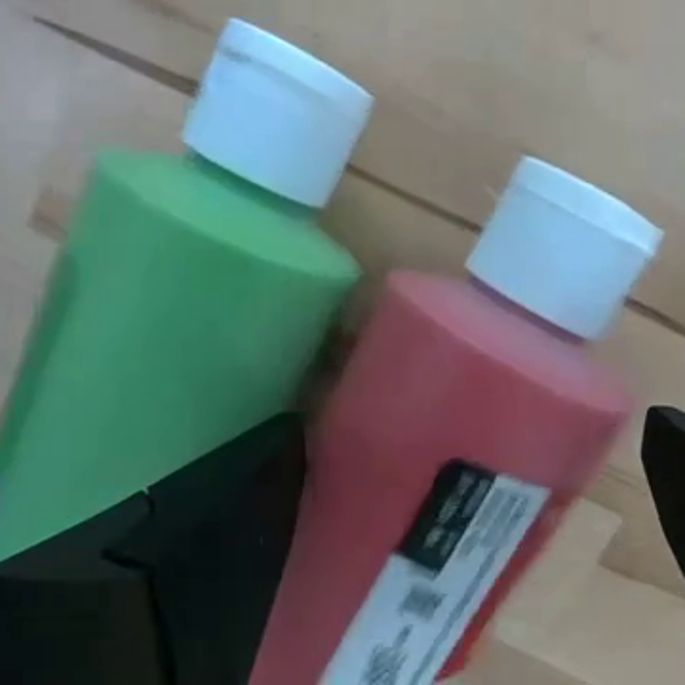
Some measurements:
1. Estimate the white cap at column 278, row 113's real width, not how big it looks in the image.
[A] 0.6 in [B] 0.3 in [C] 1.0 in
[C]
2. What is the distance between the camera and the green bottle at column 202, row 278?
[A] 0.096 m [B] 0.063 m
[A]
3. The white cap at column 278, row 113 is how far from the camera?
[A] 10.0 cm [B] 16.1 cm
[A]
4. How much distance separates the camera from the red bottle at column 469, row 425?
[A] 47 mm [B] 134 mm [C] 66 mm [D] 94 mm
[D]
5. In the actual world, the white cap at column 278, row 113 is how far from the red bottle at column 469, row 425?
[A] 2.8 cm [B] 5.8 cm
[B]
